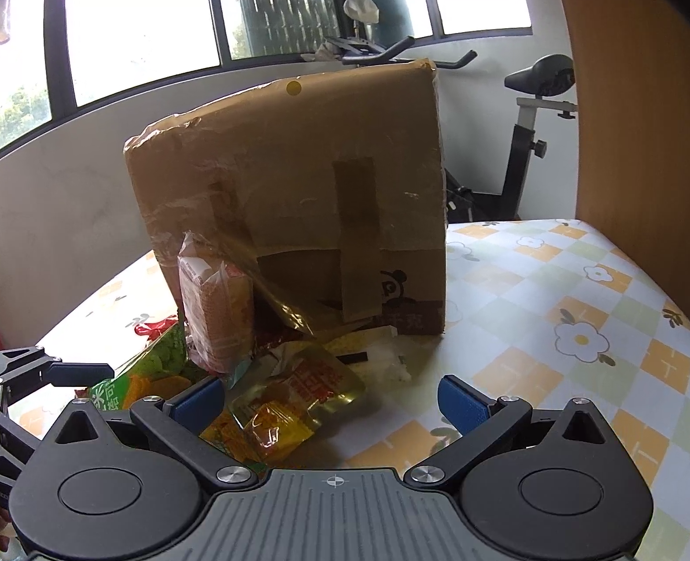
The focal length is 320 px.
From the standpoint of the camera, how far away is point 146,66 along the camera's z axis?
3.434 feet

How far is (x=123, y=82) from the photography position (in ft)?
3.32

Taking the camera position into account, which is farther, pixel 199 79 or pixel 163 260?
pixel 199 79

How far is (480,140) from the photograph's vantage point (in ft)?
4.17

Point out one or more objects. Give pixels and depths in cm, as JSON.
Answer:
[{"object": "box", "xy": [303, 191], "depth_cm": 25.4}]

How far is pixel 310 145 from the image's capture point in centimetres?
23.3

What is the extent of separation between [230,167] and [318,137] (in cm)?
8.1

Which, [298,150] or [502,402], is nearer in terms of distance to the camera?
[502,402]

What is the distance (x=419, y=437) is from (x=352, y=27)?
2.02 meters

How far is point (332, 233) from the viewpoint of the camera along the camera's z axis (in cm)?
26.4

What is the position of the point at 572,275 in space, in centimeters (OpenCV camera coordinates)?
(28.6, -1.1, 34.5)

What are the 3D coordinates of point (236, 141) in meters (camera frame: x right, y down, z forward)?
(-0.086, -0.113, 0.241)

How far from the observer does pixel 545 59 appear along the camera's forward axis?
1.964 feet

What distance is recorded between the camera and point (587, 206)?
50.5 cm

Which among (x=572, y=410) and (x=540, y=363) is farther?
(x=540, y=363)

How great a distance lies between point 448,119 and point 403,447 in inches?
59.18

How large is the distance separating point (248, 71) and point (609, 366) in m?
1.53

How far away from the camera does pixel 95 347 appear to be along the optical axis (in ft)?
1.08
